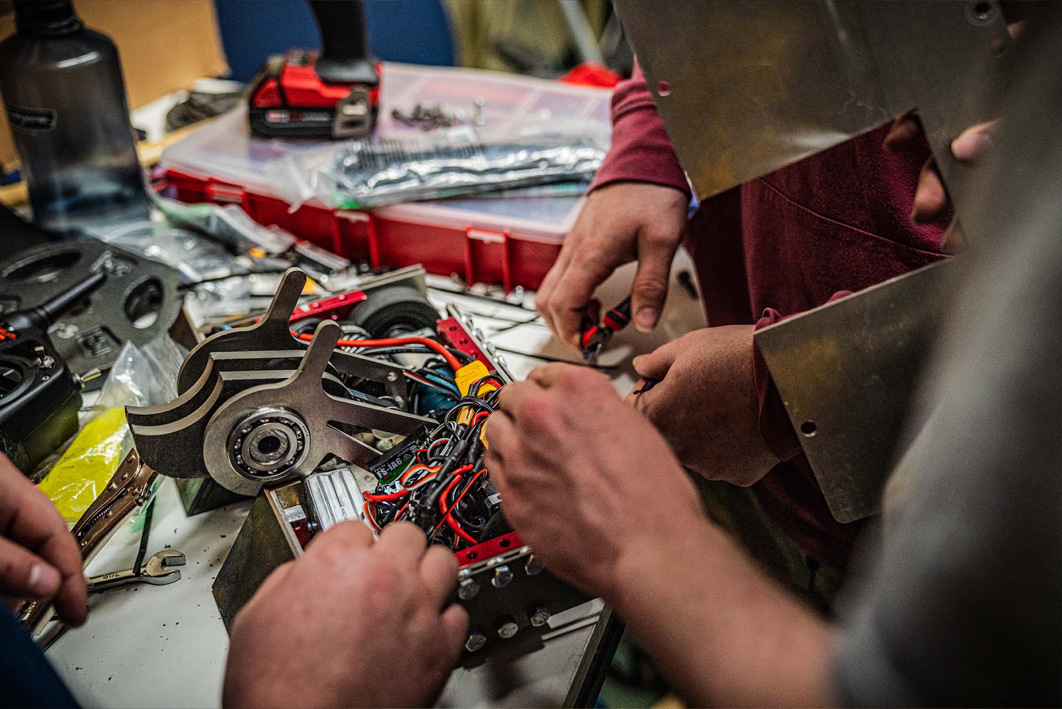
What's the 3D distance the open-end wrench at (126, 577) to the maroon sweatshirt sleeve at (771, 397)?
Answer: approx. 16.3in
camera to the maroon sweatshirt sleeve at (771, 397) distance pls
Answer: approx. 26.0in
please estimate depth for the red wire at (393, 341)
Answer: approx. 31.6in
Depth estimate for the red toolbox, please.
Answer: approx. 39.8in
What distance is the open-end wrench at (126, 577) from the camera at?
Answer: approx. 28.1in
